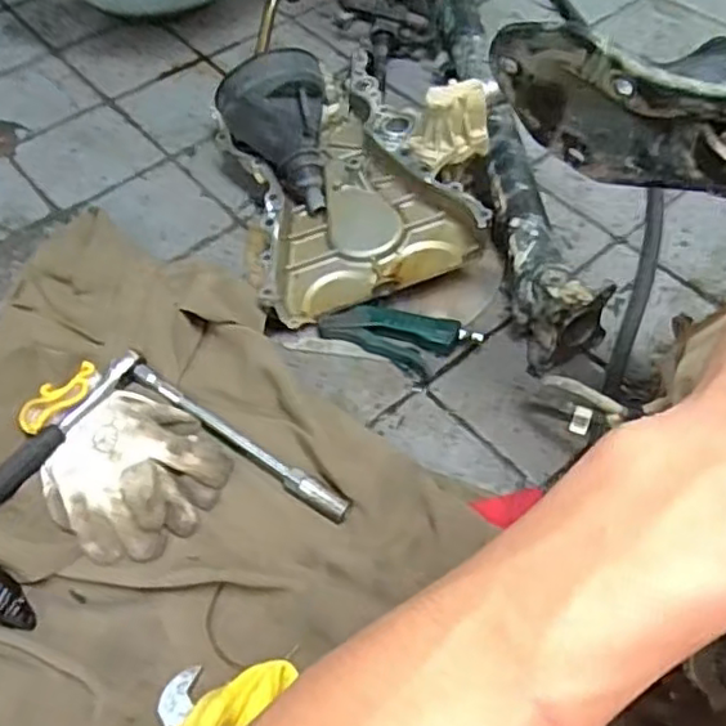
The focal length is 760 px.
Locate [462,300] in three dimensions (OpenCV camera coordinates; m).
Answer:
(0.103, -0.064, 0.786)

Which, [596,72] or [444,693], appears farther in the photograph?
[596,72]

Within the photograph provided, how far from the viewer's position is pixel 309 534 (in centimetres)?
62.4

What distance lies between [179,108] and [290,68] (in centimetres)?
22.9

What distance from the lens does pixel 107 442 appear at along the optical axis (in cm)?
66.8

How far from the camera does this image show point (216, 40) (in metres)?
1.004

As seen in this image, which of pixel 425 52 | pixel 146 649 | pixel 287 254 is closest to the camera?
pixel 146 649

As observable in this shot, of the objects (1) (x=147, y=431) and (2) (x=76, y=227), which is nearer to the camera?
(1) (x=147, y=431)

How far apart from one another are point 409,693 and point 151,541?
486mm

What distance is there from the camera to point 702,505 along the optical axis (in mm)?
197

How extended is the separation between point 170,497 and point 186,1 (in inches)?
25.62

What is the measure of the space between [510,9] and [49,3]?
24.61 inches

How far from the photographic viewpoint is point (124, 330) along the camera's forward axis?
73.3 centimetres

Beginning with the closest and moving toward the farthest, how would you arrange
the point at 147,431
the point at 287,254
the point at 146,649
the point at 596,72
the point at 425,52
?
the point at 596,72, the point at 146,649, the point at 147,431, the point at 287,254, the point at 425,52

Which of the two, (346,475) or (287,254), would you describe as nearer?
(346,475)

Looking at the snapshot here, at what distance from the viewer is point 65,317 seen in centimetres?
73.4

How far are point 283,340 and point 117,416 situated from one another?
17.6 centimetres

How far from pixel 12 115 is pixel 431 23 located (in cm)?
53.4

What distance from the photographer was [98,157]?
2.921 feet

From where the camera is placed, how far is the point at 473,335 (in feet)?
2.422

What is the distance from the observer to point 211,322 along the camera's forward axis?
28.05 inches

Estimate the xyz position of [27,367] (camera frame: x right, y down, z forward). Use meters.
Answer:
(-0.308, 0.004, 0.700)

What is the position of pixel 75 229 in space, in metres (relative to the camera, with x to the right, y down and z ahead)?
(-0.297, -0.138, 0.788)
